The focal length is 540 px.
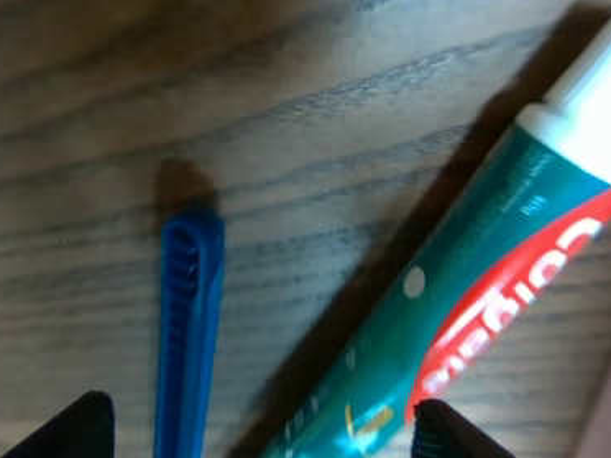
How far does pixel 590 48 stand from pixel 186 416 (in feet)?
0.378

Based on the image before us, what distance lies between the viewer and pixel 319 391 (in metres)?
0.127

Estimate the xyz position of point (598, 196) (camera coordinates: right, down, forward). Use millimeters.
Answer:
(48, -5, 91)

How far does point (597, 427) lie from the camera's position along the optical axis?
14.6cm

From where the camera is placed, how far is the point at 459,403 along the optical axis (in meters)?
0.141

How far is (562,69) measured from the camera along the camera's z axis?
0.099m

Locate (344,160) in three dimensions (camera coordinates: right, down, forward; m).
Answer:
(0.007, -0.014, 0.107)

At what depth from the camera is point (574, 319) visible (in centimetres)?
12.8

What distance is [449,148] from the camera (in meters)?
0.106

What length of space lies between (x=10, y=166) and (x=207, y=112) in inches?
1.68

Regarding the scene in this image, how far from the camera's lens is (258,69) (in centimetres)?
9.7

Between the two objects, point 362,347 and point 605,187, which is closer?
point 605,187

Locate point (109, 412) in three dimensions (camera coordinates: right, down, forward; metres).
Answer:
(-0.034, 0.032, 0.090)

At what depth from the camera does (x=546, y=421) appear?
14.5 cm

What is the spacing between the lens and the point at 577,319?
128mm

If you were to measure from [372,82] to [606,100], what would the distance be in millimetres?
38

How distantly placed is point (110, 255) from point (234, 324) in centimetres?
3.3

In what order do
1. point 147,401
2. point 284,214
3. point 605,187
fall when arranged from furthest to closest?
point 147,401, point 284,214, point 605,187

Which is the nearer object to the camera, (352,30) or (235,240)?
(352,30)

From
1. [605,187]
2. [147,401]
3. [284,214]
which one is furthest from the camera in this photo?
[147,401]

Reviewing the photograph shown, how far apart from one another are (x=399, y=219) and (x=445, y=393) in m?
0.053

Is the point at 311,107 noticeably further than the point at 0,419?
No

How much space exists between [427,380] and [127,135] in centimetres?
7.8
